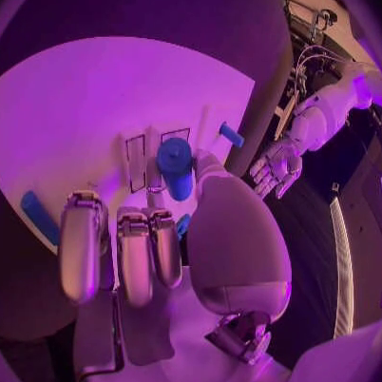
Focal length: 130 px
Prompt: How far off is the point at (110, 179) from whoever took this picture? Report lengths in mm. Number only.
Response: 105

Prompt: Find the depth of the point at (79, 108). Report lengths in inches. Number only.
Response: 2.2

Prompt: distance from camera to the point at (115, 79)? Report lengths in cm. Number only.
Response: 6.5

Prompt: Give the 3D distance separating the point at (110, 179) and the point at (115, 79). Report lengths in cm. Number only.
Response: 7.0

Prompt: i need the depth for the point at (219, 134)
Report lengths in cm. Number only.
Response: 22.3

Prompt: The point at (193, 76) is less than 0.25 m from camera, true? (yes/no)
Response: Yes

